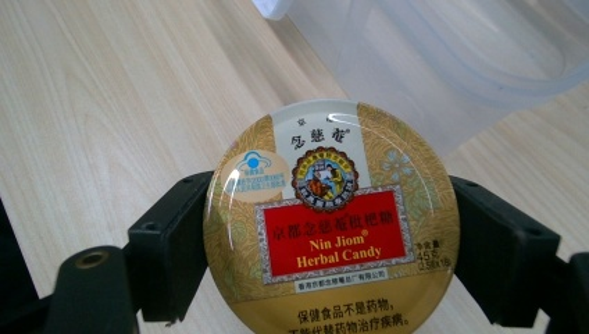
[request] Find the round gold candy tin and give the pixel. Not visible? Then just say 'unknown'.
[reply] (332, 223)
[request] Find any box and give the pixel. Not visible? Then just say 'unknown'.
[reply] (443, 48)
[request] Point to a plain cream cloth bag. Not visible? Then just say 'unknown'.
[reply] unknown
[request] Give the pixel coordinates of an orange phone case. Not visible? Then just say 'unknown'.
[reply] unknown
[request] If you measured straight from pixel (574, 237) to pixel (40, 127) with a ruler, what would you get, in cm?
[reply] 37.5cm
